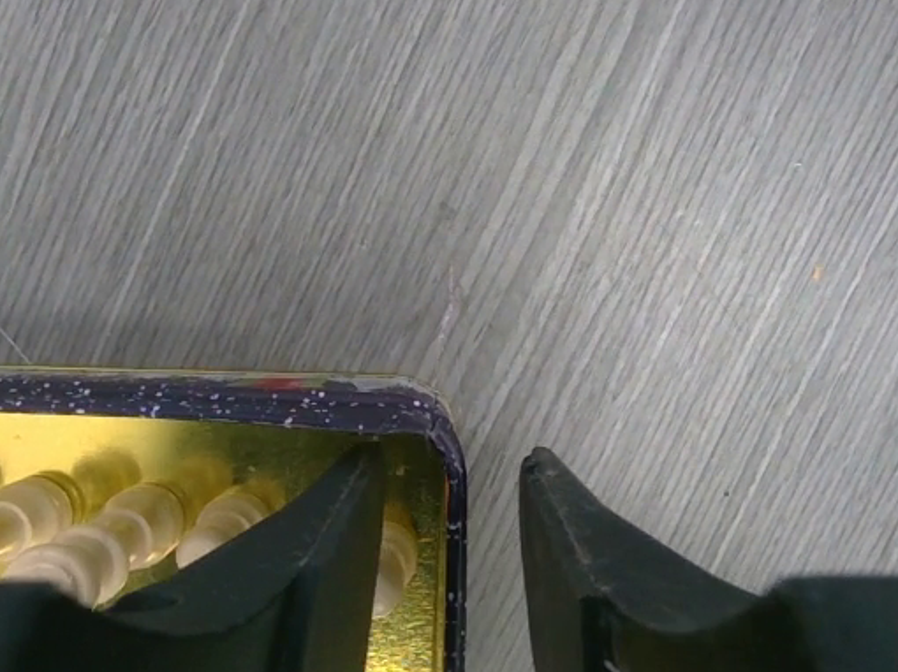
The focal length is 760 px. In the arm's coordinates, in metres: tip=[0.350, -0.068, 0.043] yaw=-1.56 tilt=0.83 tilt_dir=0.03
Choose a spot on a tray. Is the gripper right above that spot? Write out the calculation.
Tray: at (78, 389)
Where the gripper would land: (449, 454)
Offset right in the image ≈ -0.079 m
Offset up in the image ≈ 0.014 m
Image right, in the arm's axes = (cos(yaw), sin(yaw)) = (cos(-1.56), sin(-1.56)) = (0.011, -1.000)
Image up, in the arm's axes = (-sin(yaw), cos(yaw)) = (1.000, 0.011)
Move = offset right × image right + offset up × image up = -0.079 × (0.011, -1.000) + 0.014 × (1.000, 0.011) = (0.013, 0.079) m
New position = tip + move = (0.350, -0.068) + (0.013, 0.079) = (0.363, 0.011) m
Distance to move = √(0.013² + 0.079²) = 0.080 m
Lined up (within 0.02 m)? 0.080 ≥ 0.02, so no
